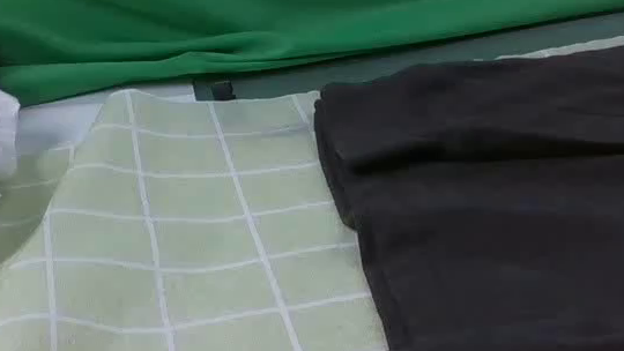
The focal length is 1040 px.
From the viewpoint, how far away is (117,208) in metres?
0.477

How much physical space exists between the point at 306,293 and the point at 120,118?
0.558ft

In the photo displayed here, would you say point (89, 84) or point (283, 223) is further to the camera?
point (89, 84)

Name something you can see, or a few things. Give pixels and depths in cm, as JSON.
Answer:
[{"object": "tablecloth", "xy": [147, 346], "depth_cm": 40.2}]

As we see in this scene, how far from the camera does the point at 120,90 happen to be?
627 millimetres

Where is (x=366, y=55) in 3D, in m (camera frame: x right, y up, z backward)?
(0.032, 0.070, -0.635)

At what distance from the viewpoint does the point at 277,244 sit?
18.26 inches

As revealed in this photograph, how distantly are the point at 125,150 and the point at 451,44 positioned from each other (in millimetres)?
221

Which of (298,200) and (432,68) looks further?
(432,68)

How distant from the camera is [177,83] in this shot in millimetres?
624

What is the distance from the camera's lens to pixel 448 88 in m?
0.564

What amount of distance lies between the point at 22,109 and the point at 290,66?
0.536ft

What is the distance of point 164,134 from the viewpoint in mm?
542

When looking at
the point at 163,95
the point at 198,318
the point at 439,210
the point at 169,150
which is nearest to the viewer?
the point at 198,318

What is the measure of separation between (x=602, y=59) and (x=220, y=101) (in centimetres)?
20.6

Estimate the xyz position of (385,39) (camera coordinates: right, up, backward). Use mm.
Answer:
(42, 79, -633)

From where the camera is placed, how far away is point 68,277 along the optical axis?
421 mm

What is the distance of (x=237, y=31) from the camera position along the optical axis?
638 millimetres
